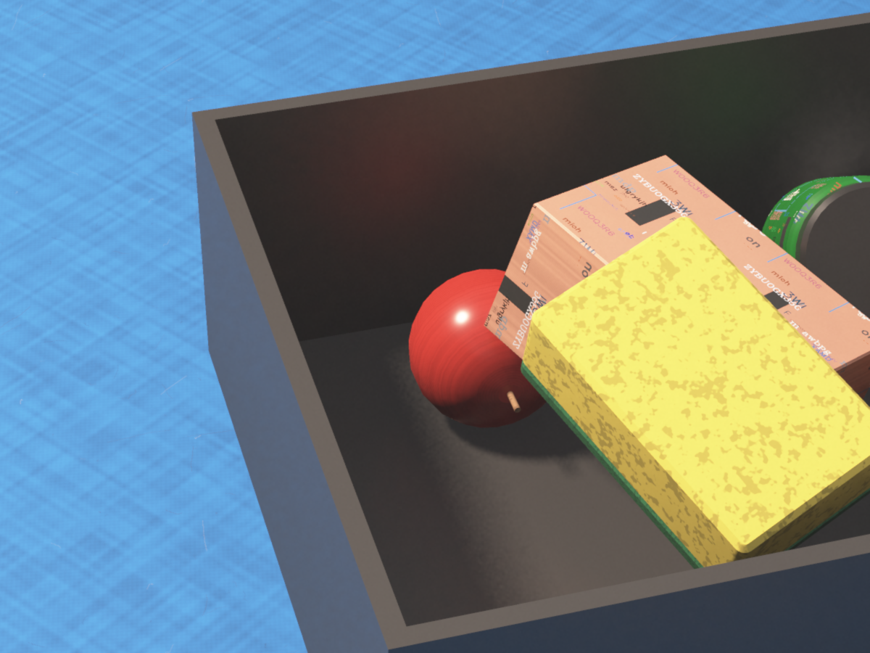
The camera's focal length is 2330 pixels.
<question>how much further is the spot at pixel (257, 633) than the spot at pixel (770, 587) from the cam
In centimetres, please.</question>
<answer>approx. 14.1 cm</answer>
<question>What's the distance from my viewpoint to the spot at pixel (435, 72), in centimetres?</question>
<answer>approx. 116.2 cm</answer>
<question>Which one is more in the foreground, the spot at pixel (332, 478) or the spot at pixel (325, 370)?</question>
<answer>the spot at pixel (332, 478)</answer>
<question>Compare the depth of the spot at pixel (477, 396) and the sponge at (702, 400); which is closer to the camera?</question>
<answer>the sponge at (702, 400)</answer>
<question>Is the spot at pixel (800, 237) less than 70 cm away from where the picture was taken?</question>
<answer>no</answer>
